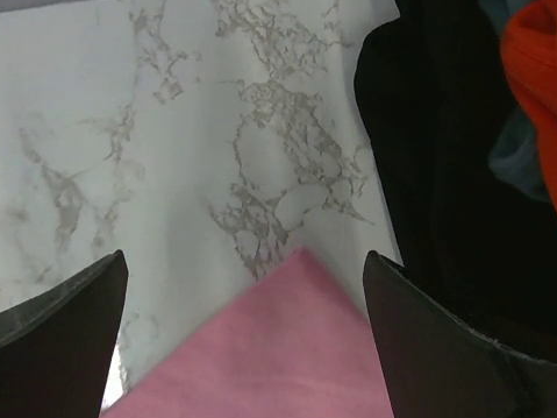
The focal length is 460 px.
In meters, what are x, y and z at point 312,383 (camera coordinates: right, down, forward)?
(0.014, 0.072, 0.189)

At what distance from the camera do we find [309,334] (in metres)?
0.189

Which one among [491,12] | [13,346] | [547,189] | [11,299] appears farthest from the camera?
[11,299]

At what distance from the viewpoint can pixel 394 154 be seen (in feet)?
0.598

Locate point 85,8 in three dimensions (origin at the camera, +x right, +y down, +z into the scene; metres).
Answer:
(-0.083, -0.086, 0.189)

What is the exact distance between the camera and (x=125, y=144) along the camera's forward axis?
18.8 centimetres

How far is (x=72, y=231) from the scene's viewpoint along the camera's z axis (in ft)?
0.608

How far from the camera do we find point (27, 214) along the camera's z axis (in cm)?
18.4

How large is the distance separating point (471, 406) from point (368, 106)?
0.414 feet

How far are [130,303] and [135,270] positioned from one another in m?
0.014

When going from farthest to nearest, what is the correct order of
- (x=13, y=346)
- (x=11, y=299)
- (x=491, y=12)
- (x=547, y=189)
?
1. (x=11, y=299)
2. (x=491, y=12)
3. (x=547, y=189)
4. (x=13, y=346)

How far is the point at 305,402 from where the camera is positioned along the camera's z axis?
0.618 ft

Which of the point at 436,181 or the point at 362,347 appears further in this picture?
the point at 362,347

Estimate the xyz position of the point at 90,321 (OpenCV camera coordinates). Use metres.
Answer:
(-0.048, 0.029, 0.113)

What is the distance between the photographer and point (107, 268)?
12.9 cm

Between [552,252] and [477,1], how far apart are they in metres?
0.090

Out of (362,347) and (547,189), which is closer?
(547,189)

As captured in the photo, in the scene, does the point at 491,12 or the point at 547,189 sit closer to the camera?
the point at 547,189

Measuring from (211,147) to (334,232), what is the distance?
63mm

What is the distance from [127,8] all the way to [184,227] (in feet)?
0.320

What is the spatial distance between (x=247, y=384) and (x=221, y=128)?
10.7cm

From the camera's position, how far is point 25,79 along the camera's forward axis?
186mm

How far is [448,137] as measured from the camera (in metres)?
0.162
